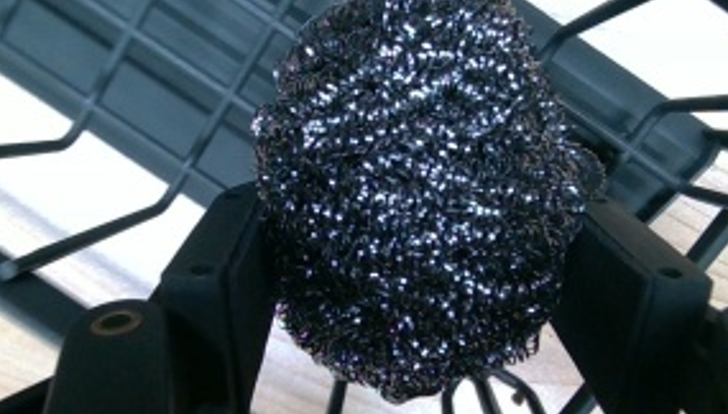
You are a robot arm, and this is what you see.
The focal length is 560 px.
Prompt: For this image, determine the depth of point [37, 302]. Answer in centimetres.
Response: 8.0

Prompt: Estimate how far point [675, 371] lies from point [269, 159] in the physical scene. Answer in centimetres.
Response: 6.1

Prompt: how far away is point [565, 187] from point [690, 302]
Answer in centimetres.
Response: 2.1

